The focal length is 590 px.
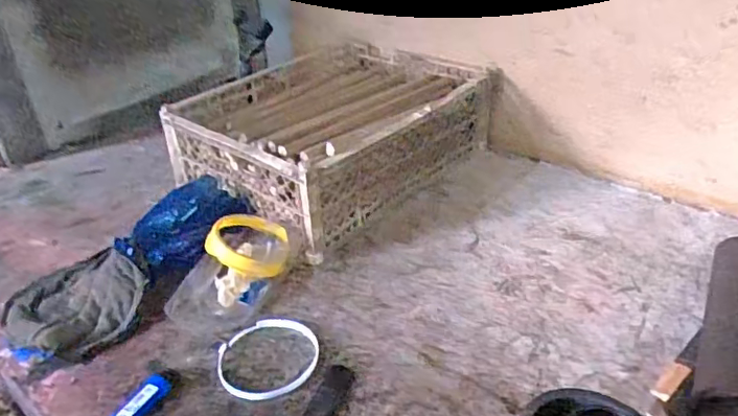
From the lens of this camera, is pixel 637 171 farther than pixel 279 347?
Yes

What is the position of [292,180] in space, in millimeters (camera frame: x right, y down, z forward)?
(-91, -33, 699)

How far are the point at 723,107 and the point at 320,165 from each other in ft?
1.68

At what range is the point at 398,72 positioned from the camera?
103.7 cm

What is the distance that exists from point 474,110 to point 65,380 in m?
0.66

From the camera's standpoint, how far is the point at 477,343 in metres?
0.62

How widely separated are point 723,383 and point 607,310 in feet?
0.52

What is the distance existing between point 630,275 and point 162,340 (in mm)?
540

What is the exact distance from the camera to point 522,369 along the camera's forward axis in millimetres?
587

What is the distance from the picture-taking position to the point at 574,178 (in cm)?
87.2

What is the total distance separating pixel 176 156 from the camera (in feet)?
2.85

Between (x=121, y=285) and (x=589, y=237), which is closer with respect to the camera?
(x=121, y=285)

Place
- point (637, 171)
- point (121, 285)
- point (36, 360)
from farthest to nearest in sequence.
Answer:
point (637, 171)
point (121, 285)
point (36, 360)

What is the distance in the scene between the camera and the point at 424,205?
83.7 cm

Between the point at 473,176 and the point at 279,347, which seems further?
the point at 473,176

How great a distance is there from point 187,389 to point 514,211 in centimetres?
48.3

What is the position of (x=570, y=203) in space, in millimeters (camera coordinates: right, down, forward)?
(281, -7, 824)

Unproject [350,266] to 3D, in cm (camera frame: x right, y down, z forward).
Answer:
(-2.3, 7.3, 73.9)

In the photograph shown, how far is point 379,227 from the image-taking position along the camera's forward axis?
831 millimetres

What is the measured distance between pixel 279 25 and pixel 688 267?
3.069 feet

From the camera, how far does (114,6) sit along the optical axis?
1042 mm

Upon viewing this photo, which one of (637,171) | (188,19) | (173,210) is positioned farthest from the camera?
(188,19)

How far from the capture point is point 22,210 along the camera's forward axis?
2.696 feet
